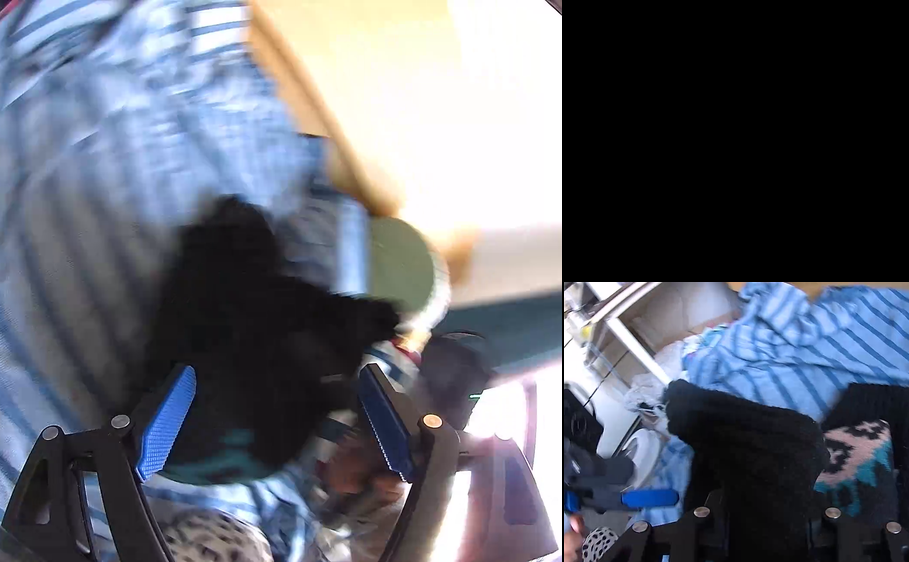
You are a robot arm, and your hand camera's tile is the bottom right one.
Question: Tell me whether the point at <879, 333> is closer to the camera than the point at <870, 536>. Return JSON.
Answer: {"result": false}

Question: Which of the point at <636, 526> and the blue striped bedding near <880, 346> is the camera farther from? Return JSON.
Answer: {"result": "blue striped bedding near <880, 346>"}

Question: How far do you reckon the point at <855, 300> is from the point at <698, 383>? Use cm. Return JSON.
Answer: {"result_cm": 36.3}

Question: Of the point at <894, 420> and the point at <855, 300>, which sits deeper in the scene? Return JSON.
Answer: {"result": "point at <855, 300>"}

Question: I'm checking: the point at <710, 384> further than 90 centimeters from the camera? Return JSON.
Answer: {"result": false}

